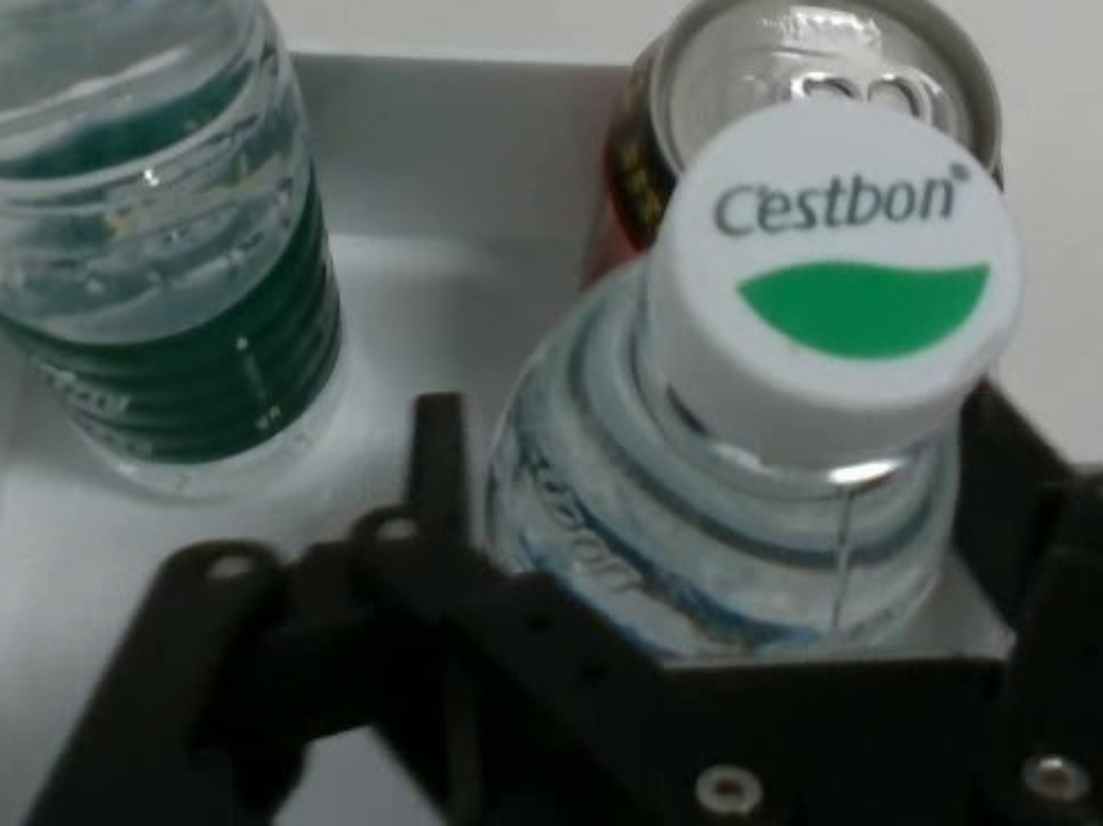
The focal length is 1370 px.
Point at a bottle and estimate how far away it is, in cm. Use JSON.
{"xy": [87, 100], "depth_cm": 17.6}
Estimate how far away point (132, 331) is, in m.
0.213
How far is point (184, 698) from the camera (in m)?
0.115
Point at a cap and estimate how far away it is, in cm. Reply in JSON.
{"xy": [836, 261], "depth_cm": 11.9}
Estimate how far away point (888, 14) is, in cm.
21.7
